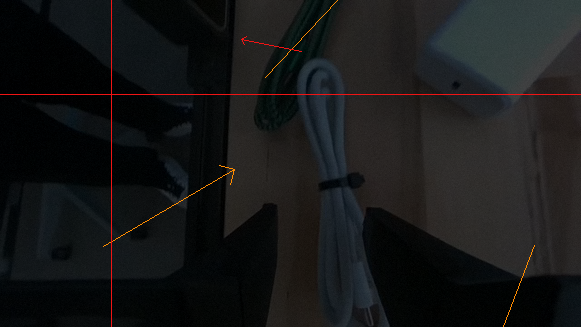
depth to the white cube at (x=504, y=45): 98 mm
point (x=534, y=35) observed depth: 96 mm
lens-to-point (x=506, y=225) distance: 115 mm
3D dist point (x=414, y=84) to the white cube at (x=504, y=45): 38 mm
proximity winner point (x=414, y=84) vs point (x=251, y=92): Point (x=414, y=84)
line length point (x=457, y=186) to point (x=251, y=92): 106 mm
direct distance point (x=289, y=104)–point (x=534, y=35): 91 mm
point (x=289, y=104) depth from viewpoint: 135 mm
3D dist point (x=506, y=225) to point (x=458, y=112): 49 mm
